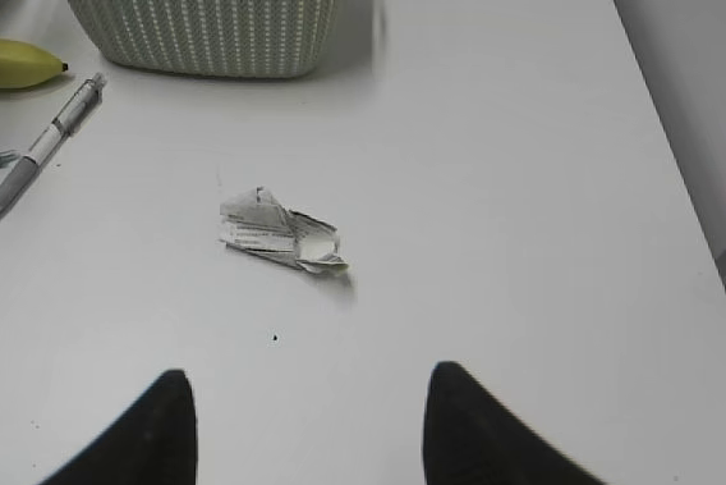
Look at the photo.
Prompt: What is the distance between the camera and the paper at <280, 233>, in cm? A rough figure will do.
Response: 38

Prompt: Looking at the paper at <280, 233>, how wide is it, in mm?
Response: 34

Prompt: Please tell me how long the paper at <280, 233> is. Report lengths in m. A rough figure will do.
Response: 0.08

